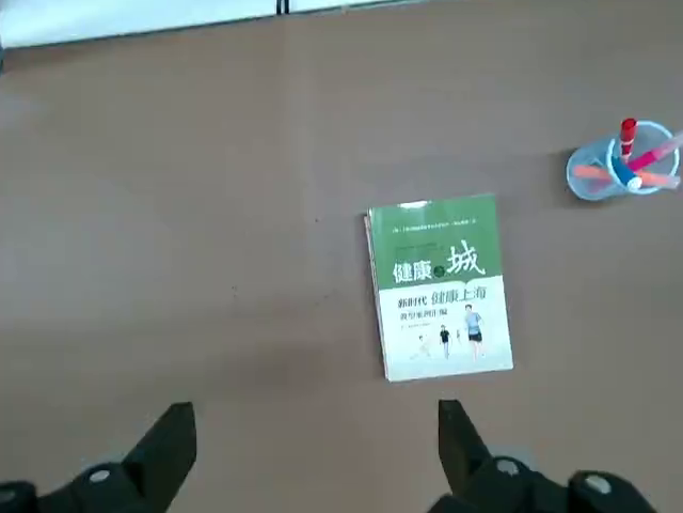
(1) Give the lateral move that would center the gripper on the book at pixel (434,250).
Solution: Right by 0.132 meters
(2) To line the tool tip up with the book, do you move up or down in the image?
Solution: Up
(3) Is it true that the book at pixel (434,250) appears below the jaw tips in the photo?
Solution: No
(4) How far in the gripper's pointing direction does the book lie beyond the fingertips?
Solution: 0.412 meters
